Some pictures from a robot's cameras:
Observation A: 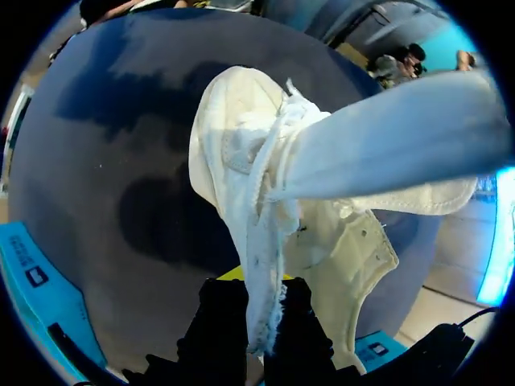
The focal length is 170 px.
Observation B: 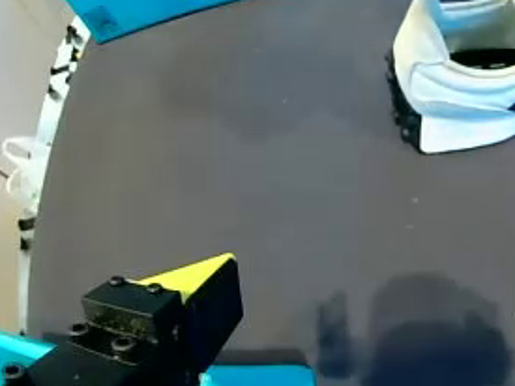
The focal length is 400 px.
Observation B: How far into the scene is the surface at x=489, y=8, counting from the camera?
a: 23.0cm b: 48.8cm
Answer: a: 23.0cm
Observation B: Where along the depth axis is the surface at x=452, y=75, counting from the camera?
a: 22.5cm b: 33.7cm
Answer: a: 22.5cm
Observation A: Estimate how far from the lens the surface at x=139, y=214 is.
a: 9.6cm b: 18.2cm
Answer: b: 18.2cm
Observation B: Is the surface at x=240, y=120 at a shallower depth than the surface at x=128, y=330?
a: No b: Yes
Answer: a: No
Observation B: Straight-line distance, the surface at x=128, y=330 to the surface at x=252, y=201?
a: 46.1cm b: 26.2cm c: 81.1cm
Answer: b: 26.2cm
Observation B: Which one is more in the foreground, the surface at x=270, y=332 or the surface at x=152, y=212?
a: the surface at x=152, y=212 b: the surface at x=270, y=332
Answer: b: the surface at x=270, y=332
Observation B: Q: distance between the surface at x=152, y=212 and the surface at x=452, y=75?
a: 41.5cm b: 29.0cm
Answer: b: 29.0cm
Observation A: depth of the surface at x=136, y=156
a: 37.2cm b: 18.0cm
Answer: b: 18.0cm
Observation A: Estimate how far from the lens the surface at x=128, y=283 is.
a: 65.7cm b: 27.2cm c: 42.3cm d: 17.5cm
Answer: d: 17.5cm
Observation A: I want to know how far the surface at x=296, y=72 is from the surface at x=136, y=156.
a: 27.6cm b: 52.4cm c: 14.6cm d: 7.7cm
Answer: a: 27.6cm
